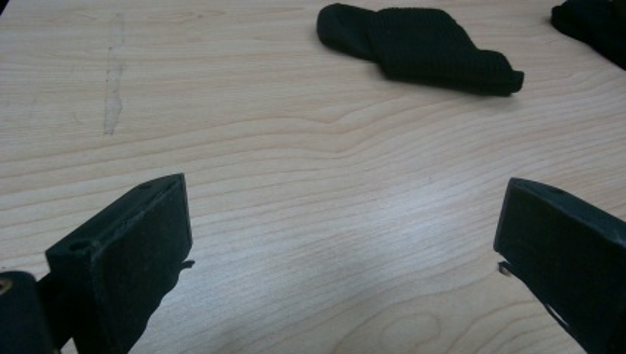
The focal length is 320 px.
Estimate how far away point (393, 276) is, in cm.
13.2
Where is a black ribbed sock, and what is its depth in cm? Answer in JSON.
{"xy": [414, 40], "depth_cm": 23.3}
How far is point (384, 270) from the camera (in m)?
0.134
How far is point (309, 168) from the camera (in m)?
0.168
